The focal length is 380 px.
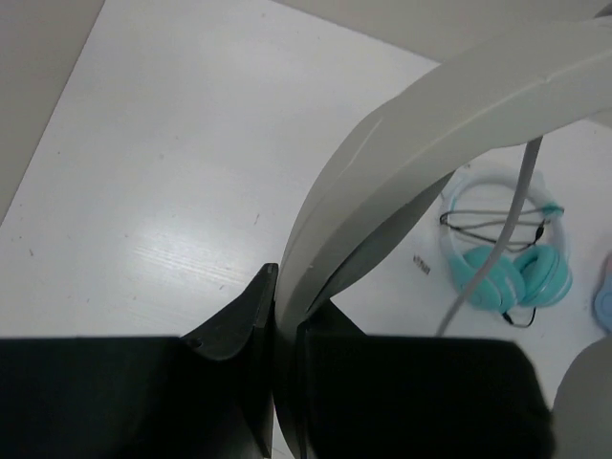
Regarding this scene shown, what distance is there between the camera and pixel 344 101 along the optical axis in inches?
21.57

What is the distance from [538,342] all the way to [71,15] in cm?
77.3

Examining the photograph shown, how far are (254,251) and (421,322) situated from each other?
24.9 centimetres

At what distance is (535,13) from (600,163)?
28.0cm

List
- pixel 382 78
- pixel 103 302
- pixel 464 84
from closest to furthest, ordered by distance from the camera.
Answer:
1. pixel 464 84
2. pixel 103 302
3. pixel 382 78

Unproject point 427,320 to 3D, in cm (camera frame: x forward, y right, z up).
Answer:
(52.0, 16.9, -12.2)

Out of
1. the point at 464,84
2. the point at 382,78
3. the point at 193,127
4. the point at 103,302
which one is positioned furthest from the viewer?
the point at 382,78

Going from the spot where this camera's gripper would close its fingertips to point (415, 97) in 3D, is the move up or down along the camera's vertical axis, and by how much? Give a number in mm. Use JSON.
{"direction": "up", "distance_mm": 45}

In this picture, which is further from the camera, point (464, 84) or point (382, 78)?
point (382, 78)

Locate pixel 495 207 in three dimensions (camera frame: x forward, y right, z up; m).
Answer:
(0.549, 0.279, 0.038)

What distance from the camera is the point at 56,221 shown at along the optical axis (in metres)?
0.479

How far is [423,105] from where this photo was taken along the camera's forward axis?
2.94 inches

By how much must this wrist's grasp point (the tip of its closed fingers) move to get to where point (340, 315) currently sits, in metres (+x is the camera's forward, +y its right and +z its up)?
(-0.058, 0.015, -0.003)

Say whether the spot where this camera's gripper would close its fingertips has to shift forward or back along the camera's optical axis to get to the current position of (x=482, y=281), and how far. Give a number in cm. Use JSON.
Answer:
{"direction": "forward", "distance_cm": 31.7}

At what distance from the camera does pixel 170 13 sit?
1.755 ft

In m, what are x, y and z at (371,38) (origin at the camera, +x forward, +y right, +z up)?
(0.567, 0.099, 0.295)

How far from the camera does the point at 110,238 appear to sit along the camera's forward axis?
48.4 cm

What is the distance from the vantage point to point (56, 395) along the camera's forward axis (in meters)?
0.030

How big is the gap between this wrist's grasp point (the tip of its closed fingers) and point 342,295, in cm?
37.3

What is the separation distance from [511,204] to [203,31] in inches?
20.25

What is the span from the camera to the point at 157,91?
1.698ft

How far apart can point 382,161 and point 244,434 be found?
0.056m

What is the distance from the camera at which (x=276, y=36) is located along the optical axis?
54.9 cm

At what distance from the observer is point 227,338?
2.97 inches

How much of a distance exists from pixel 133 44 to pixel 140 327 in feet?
1.277

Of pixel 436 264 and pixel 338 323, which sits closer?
pixel 338 323

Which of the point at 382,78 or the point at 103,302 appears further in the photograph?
the point at 382,78
